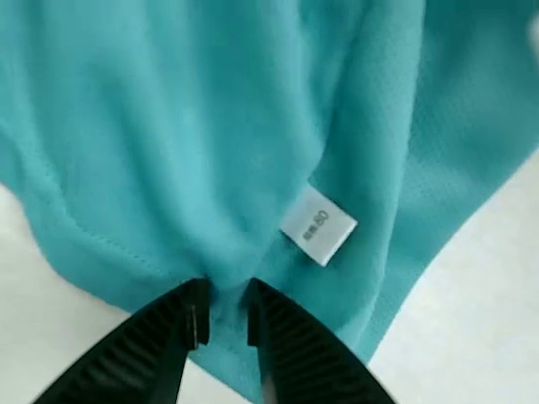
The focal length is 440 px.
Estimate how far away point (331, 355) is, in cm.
9.8
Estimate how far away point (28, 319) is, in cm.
14.7
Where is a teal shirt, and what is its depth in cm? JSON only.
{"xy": [157, 130], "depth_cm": 12.1}
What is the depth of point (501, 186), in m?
0.124
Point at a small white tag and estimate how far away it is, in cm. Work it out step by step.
Pixel: (316, 224)
Edge pixels: (291, 206), (341, 245)
Size in pixels = sqrt((341 - 291)^2 + (245 - 206)^2) = 63 px
True size ≈ 1.8 cm
Distance = focal length * true size / size in pixels = 440 * 1.8 / 63 = 12.6 cm
